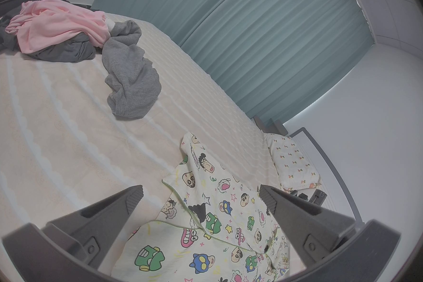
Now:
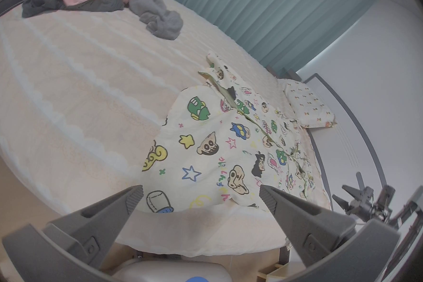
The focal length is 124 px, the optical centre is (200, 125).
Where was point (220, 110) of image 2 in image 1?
[180, 247]
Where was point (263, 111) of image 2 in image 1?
[242, 206]
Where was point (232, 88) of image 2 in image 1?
[202, 202]
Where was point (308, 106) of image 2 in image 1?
[293, 167]
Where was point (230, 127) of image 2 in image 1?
[190, 262]
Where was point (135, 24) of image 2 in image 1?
[94, 94]
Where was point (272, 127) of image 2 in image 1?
[248, 225]
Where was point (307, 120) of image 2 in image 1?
[291, 183]
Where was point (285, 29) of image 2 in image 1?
[277, 81]
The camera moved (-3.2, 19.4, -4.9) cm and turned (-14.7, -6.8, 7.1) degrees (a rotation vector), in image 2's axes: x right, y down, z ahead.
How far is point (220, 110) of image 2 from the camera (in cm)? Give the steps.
Match in image 1: (180, 247)
Lens distortion: too large to triangulate
Estimated depth ≈ 25.5 cm
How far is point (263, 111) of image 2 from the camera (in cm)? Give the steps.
Match in image 1: (242, 206)
Lens distortion: too large to triangulate
Estimated depth ≈ 41.9 cm
